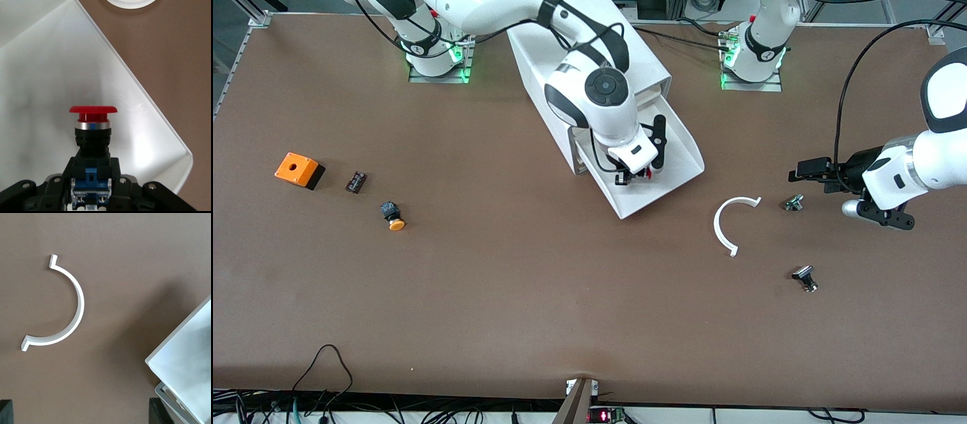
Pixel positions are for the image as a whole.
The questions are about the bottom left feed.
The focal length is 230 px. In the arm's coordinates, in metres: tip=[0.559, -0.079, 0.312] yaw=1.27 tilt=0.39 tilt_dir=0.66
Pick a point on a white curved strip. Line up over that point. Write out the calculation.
White curved strip: pixel (81, 303)
Going straight down, the gripper lands at: (39, 303)
Gap right in the picture ≈ 0.080 m
Gap up in the picture ≈ -0.004 m
Picture right, in the arm's axes = (cos(yaw), sin(yaw)) = (cos(1.27), sin(1.27)) = (0.296, 0.955)
Picture up, in the arm's axes = (-sin(yaw), cos(yaw)) = (-0.955, 0.296)
Move = gap right × picture right + gap up × picture up = 0.080 × (0.296, 0.955) + (-0.004) × (-0.955, 0.296) = (0.028, 0.075) m
Goal = tip + move = (0.559, -0.079) + (0.028, 0.075) = (0.587, -0.004) m
Distance to move = √(0.028² + 0.075²) = 0.080 m
Lined up before the move (within 0.02 m)? 0.080 ≥ 0.02, so no
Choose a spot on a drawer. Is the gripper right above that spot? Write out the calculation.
Drawer: pixel (201, 367)
Going straight down, the gripper lands at: (39, 303)
Gap right in the picture ≈ 0.281 m
Gap up in the picture ≈ -0.124 m
Picture right, in the arm's axes = (cos(yaw), sin(yaw)) = (cos(1.27), sin(1.27)) = (0.296, 0.955)
Picture up, in the arm's axes = (-sin(yaw), cos(yaw)) = (-0.955, 0.296)
Move = gap right × picture right + gap up × picture up = 0.281 × (0.296, 0.955) + (-0.124) × (-0.955, 0.296) = (0.202, 0.232) m
Goal = tip + move = (0.559, -0.079) + (0.202, 0.232) = (0.761, 0.153) m
Distance to move = √(0.202² + 0.232²) = 0.308 m
Lined up (within 0.02 m)? 0.308 ≥ 0.02, so no
